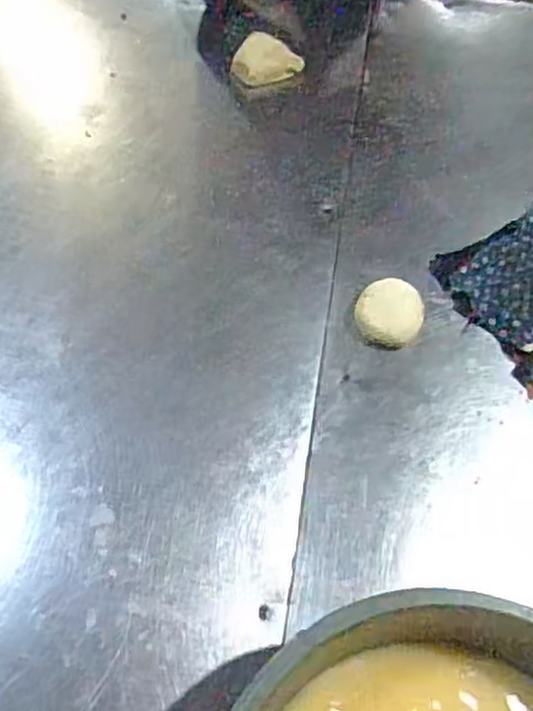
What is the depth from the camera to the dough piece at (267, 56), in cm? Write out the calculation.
Edge pixels: (249, 34), (300, 73)
Actual span across the line of sight ≈ 7.6 cm
Span in the image = √((300 - 249)² + (73 - 34)²) = 64 px
Focal length ≈ 680 px
Distance = focal length × actual span / span in the image = 680 × 7.6 / 64 = 80.8 cm
